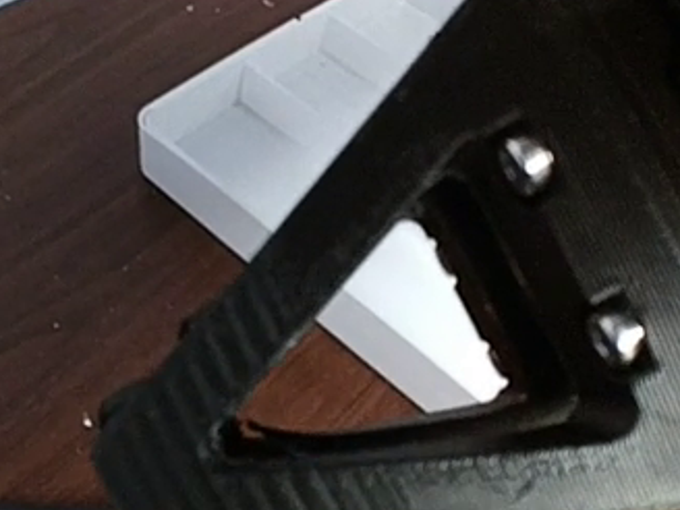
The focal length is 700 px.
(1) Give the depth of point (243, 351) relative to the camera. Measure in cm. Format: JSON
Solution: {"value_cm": 8.0}
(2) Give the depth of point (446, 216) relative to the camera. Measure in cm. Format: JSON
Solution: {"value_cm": 9.9}
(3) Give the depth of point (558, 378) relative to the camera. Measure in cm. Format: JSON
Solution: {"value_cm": 8.9}
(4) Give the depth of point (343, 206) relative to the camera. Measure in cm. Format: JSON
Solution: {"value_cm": 7.7}
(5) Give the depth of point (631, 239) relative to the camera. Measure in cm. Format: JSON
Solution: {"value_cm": 7.0}
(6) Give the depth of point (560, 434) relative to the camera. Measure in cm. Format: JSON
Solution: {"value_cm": 7.7}
